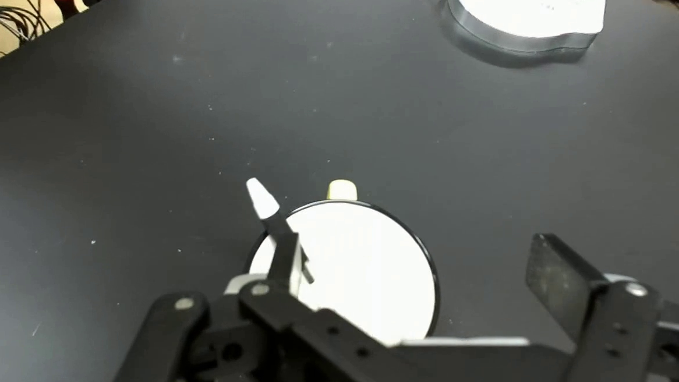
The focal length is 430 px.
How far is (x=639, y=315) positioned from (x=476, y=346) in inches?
1.51

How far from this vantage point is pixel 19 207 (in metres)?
0.31

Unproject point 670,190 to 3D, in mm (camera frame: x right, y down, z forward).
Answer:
(286, 0, 372)

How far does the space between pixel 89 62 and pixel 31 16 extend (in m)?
1.06

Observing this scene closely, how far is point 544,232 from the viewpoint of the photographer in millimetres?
336

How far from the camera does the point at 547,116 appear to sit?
0.41 meters

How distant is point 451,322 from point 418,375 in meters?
0.23

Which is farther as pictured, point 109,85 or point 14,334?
point 109,85

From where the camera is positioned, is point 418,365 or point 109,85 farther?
point 109,85

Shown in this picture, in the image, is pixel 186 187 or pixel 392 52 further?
pixel 392 52

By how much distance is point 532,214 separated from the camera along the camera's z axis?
0.34m

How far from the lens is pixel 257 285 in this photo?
114mm

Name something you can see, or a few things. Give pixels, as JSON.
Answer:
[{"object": "pen", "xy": [263, 200]}]

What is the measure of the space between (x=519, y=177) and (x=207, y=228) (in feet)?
0.84

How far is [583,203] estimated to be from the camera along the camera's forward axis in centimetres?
35.5

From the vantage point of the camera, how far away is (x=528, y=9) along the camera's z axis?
464 millimetres

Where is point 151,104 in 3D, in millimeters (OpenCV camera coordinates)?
(-163, -75, 369)

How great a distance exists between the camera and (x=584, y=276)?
0.13 metres
